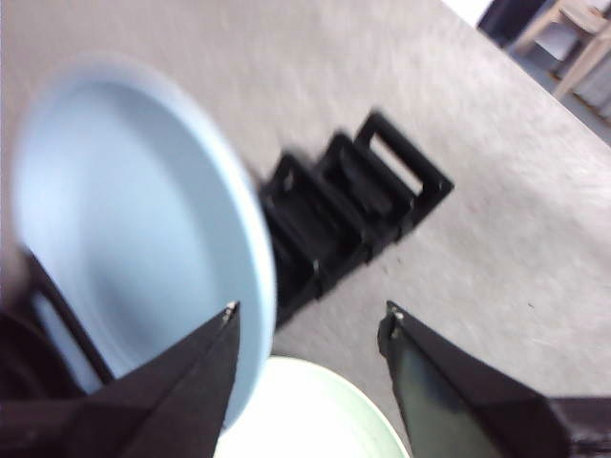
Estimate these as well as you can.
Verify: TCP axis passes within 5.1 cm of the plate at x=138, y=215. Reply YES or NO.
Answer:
NO
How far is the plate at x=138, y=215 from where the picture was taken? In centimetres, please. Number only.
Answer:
26.1
